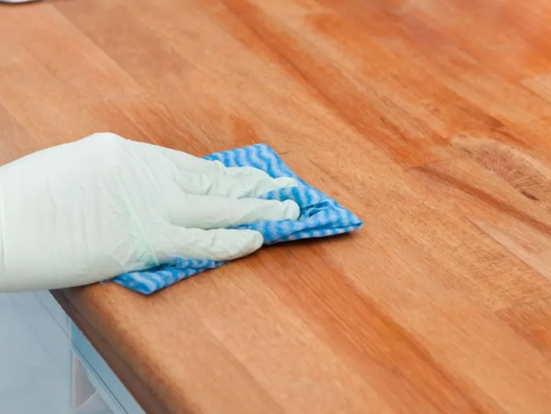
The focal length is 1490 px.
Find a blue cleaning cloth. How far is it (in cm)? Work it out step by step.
Location: (273, 231)
Edges: (118, 283), (323, 192)
Size in pixels = sqrt((323 - 118)**2 + (283 - 192)**2) = 224 px
Real size ~ 12.4 cm
Depth = focal length * real size / size in pixels = 1490 * 12.4 / 224 = 82.5 cm
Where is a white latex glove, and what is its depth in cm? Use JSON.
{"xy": [80, 216], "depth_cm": 80.7}
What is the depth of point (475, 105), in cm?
98.7
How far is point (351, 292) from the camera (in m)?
0.800
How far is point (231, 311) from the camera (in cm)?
78.1
